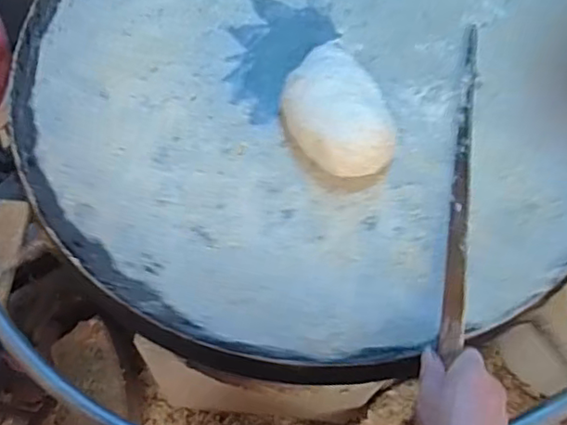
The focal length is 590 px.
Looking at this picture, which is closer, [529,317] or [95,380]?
[529,317]

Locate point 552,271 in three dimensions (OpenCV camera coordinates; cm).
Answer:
(24.0, 5.6, 56.7)

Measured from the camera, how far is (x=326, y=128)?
1.842 feet

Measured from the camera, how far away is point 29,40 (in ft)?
2.16

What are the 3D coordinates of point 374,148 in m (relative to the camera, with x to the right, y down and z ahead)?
(0.081, -0.057, 0.568)

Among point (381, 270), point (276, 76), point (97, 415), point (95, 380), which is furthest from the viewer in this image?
point (95, 380)

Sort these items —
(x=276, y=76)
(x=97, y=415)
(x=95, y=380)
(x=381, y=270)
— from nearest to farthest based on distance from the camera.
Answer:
(x=97, y=415), (x=381, y=270), (x=276, y=76), (x=95, y=380)

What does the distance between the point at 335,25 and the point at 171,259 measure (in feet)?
1.04

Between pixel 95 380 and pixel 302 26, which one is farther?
pixel 95 380

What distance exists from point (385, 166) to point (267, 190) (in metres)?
0.12

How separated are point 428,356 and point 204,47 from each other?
0.39 m

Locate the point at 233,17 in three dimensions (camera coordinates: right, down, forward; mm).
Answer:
(-60, -215, 675)

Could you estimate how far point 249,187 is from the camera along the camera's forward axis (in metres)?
0.58

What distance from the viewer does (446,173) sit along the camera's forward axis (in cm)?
59.9

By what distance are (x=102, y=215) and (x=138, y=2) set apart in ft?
0.89

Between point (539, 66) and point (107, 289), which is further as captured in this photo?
point (539, 66)

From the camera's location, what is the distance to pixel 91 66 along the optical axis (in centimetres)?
64.5

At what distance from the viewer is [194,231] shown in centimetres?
56.5

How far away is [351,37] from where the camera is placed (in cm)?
66.5

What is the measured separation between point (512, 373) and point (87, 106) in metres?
0.81

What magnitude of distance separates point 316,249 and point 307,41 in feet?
0.79

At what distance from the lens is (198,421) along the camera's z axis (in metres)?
1.30

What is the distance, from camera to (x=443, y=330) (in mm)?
523
